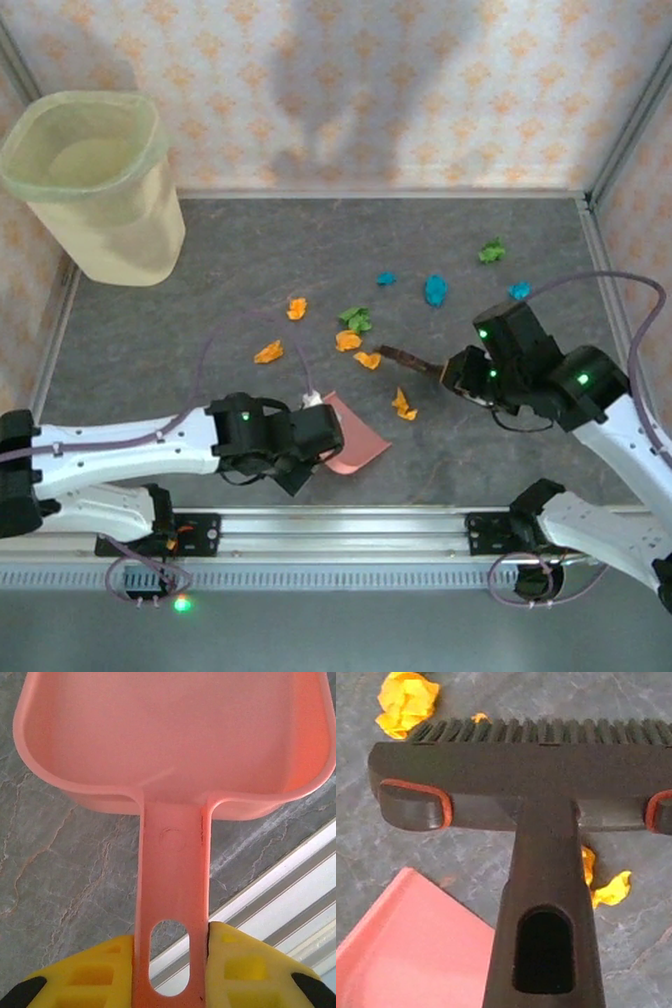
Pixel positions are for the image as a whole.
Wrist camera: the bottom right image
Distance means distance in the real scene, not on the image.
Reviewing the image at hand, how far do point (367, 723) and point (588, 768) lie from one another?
24.0 cm

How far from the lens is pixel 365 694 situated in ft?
1.254

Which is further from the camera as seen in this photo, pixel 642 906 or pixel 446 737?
pixel 642 906

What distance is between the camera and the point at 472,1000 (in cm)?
32.3

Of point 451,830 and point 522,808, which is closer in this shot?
point 522,808

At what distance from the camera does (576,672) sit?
298mm

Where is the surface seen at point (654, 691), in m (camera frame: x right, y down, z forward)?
(0.084, -0.082, 0.274)

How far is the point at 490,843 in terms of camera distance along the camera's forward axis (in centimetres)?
33.0

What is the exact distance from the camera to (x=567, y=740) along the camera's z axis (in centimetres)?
23.3

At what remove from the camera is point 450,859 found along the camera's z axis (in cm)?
34.7

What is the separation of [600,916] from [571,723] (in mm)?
116

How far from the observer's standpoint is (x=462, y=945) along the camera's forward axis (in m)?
0.336

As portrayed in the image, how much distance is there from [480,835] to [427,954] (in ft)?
0.299

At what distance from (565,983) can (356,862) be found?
32.4cm

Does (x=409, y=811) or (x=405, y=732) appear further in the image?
(x=405, y=732)

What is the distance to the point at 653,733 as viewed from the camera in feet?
0.746

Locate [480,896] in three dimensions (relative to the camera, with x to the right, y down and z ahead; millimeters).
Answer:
(-15, 38, 335)
